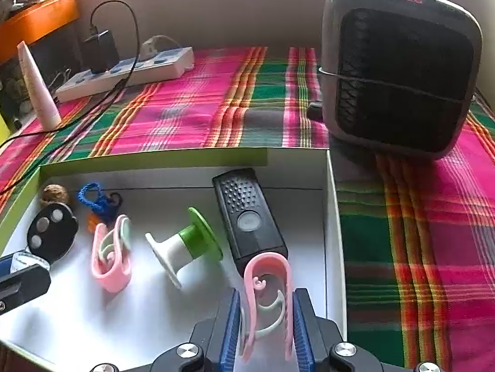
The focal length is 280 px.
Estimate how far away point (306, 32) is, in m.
0.416
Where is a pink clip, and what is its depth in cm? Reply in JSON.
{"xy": [268, 263], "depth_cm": 12.5}
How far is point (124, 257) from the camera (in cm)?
15.1
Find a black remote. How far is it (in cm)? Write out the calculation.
Location: (253, 232)
Endpoints: (225, 227), (269, 209)
Span in pixels = √((269 − 225)² + (227 − 209)²) = 48 px
Actual span ≈ 2.5 cm
Depth = focal length × actual span ÷ span in pixels = 280 × 2.5 ÷ 48 = 14.6 cm
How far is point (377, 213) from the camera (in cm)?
17.3
